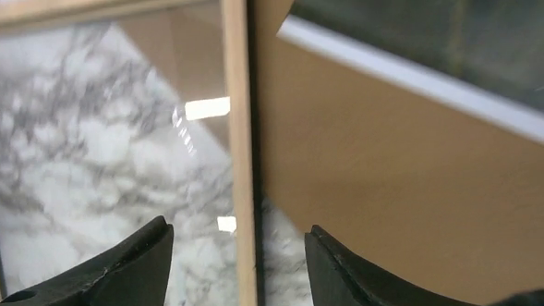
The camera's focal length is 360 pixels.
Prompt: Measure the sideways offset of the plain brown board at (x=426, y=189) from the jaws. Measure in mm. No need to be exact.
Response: Right by 119 millimeters

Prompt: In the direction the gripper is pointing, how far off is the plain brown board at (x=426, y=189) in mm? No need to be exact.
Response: Around 67 millimeters

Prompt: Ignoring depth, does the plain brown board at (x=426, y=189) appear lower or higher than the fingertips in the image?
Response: Higher

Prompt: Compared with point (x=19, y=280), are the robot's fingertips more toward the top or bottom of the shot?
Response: Top

